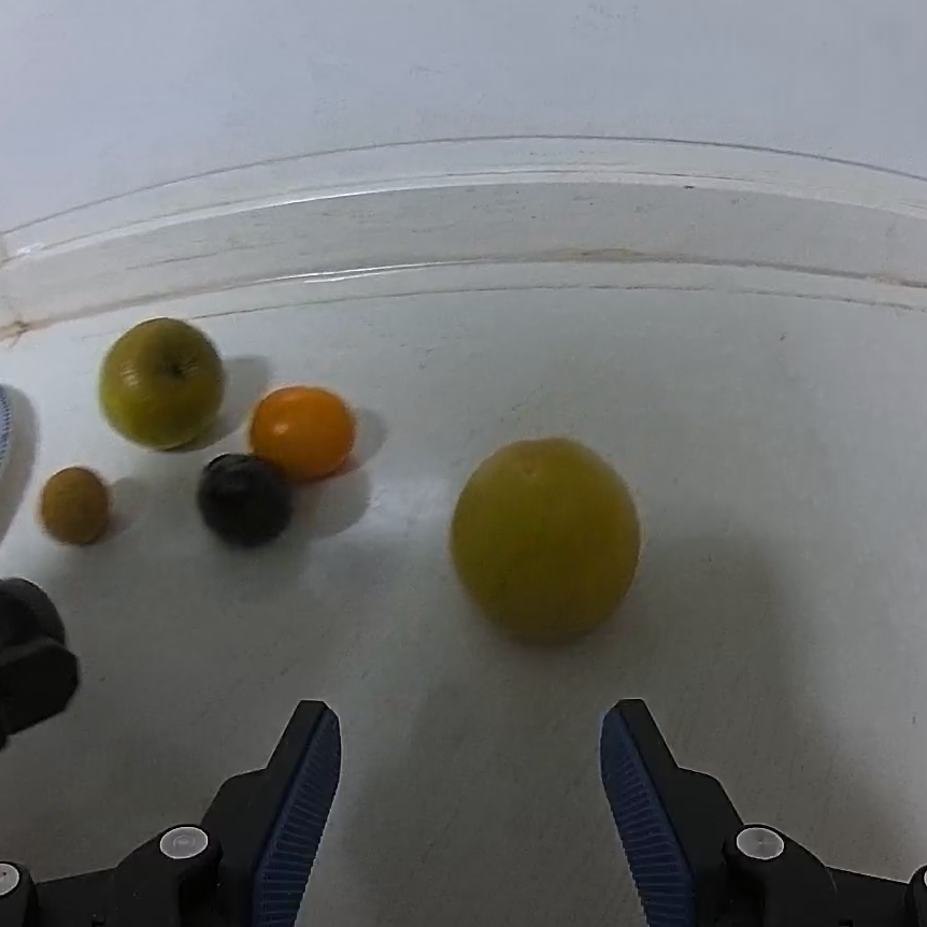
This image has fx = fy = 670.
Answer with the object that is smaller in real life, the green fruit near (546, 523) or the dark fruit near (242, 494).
dark fruit

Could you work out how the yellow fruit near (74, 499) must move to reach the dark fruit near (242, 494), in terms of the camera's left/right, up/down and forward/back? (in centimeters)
6.4 to the right, 0.0 up, 0.4 back

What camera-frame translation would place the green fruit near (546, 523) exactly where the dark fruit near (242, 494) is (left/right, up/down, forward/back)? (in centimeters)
8.5 to the left, 1.0 up, 4.2 forward

